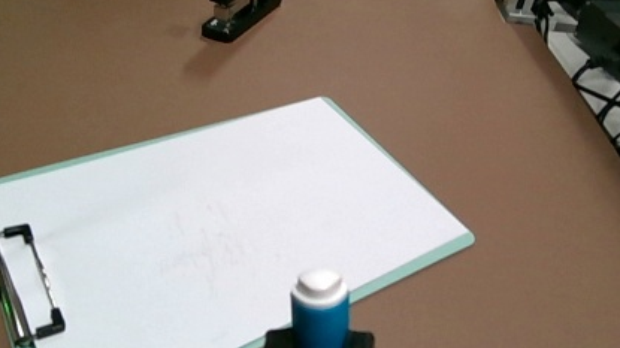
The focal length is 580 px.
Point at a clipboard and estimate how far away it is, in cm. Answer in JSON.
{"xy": [175, 239], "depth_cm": 40.3}
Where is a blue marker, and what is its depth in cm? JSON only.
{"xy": [318, 294], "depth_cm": 14.3}
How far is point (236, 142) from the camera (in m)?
0.50
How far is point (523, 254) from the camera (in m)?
0.44
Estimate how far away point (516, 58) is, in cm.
70.5
